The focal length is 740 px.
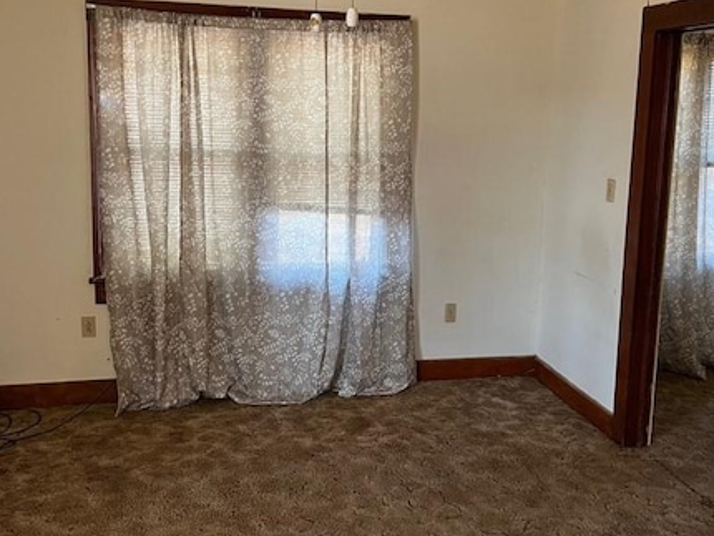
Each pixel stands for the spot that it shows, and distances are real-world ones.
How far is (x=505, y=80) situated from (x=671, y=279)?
1549 mm

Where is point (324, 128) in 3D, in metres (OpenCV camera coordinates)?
(-0.16, -0.70, 3.67)

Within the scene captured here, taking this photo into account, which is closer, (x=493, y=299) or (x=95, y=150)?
(x=95, y=150)

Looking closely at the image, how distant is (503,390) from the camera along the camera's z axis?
4.03m

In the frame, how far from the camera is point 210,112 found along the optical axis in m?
3.53

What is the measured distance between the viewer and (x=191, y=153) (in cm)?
353

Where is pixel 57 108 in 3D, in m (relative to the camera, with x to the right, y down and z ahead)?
(-1.41, -0.75, 3.47)

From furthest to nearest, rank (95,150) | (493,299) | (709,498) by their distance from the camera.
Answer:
(493,299)
(95,150)
(709,498)

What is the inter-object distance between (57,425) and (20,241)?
35.0 inches

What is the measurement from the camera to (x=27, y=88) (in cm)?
342

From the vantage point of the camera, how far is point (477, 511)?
9.30 ft

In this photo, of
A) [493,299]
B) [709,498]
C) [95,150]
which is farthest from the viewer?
[493,299]

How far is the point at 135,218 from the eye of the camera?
354 centimetres

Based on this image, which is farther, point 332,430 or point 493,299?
point 493,299

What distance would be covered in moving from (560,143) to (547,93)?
298 millimetres

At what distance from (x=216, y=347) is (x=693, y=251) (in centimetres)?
275

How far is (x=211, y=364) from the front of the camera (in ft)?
12.4

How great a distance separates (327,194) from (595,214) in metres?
1.33

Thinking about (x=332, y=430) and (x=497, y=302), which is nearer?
(x=332, y=430)

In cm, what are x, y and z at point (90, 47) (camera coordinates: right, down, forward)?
(-124, -103, 341)

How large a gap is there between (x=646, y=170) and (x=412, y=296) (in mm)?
1398

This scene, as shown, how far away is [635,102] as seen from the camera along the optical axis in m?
3.18

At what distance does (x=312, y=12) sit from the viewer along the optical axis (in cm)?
360
